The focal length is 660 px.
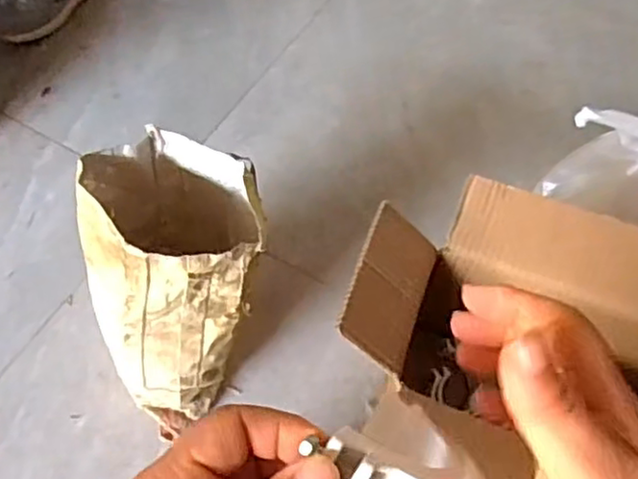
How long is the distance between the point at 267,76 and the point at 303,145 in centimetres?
19.4

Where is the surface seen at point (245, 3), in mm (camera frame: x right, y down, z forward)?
(-149, -473, 1301)

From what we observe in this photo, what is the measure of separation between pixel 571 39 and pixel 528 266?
28.77 inches

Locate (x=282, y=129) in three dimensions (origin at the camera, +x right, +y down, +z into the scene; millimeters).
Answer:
(-64, -183, 1095)

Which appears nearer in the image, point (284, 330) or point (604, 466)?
point (604, 466)

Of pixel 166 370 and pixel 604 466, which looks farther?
pixel 166 370

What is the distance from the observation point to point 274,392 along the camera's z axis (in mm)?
833

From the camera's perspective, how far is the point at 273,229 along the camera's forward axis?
98.5cm

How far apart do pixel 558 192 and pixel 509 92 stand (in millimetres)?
309

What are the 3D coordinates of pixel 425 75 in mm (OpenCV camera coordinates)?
(184, -294, 1218)

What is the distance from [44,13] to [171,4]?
0.257m

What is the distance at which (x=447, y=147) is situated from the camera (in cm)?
110.5

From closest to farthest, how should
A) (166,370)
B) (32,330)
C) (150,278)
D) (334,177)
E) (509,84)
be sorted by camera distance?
(150,278)
(166,370)
(32,330)
(334,177)
(509,84)

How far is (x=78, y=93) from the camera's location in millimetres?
1109

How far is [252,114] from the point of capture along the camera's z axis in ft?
3.675

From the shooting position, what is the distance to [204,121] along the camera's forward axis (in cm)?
110.7

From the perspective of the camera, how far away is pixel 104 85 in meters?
1.137

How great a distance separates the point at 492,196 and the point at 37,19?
0.906 meters

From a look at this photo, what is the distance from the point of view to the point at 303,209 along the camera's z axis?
1003mm

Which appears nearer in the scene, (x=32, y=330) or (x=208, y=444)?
(x=208, y=444)

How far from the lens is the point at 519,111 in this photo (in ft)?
3.904

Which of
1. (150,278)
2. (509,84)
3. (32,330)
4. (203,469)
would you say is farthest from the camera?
(509,84)

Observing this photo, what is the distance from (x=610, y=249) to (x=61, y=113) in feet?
2.744
